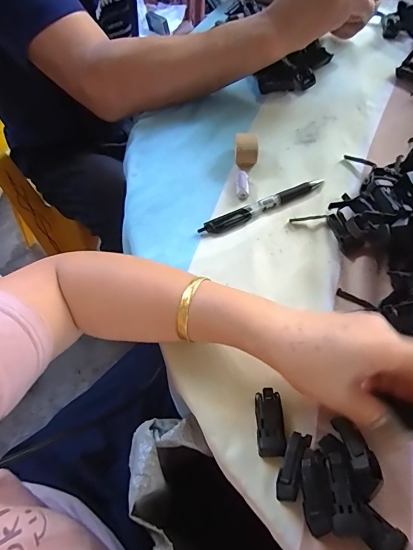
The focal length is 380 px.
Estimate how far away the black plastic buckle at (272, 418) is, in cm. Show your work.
Edge pixels: (268, 387), (272, 457)
Real size parallel to the image plane ≈ 5.4 cm
Size in pixels = √((272 − 268)² + (457 − 387)²) = 70 px
Distance from the camera = focal length × real size ÷ size in pixels = 380 × 5.4 ÷ 70 = 29.3 cm
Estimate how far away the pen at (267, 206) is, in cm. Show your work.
Edge pixels: (198, 233), (323, 182)
Real size parallel to the image plane ≈ 14.3 cm
Size in pixels = √((323 − 198)² + (233 − 182)²) = 135 px
Distance from the camera = focal length × real size ÷ size in pixels = 380 × 14.3 ÷ 135 = 40.3 cm
